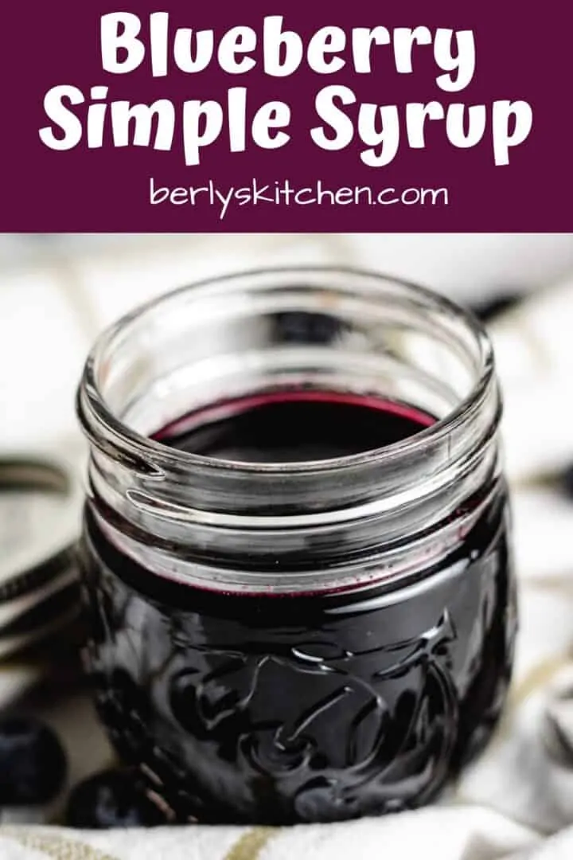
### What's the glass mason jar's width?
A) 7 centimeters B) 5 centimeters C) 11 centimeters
A

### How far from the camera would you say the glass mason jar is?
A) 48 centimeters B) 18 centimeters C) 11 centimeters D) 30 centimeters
D

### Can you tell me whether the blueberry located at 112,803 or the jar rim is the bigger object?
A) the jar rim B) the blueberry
A

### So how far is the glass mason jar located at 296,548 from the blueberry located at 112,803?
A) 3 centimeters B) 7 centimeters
B

